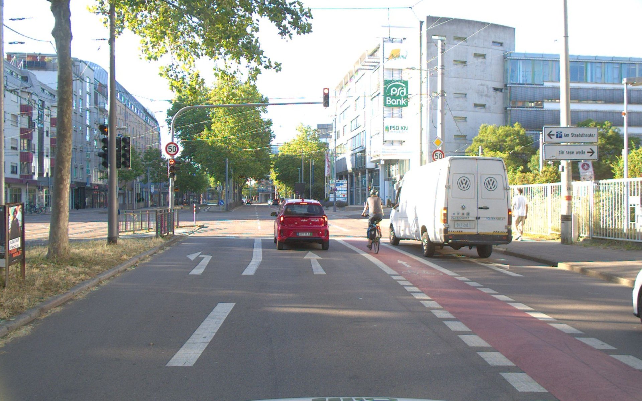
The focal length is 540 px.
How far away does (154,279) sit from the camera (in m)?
10.2

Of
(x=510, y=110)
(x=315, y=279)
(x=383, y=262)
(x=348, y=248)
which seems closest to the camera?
(x=315, y=279)

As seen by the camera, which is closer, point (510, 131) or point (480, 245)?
point (480, 245)

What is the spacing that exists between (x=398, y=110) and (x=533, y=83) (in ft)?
64.1

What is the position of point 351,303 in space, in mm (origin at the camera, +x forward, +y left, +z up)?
(7997, -375, -1506)

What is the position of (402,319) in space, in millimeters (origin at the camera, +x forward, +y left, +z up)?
(6907, -973, -1495)

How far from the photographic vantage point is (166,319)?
22.6 ft

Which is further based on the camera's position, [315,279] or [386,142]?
[386,142]

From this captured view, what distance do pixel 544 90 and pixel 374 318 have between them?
78969 millimetres

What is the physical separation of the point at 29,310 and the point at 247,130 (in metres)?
69.8

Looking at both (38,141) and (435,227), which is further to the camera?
(38,141)

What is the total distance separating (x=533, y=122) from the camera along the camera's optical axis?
3045 inches

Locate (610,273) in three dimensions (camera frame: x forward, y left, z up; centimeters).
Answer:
(1135, -598, -153)

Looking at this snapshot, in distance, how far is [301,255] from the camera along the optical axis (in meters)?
14.8

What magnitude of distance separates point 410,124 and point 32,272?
72.4 meters

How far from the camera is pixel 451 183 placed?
13786 mm

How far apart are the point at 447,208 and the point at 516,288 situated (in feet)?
13.7

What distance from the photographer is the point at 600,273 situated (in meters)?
11.7

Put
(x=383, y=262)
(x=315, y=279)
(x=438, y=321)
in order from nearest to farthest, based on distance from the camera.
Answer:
(x=438, y=321)
(x=315, y=279)
(x=383, y=262)

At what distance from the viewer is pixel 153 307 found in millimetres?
7583

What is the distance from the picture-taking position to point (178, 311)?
7239mm

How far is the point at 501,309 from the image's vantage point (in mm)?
7776

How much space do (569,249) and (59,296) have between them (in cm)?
1385
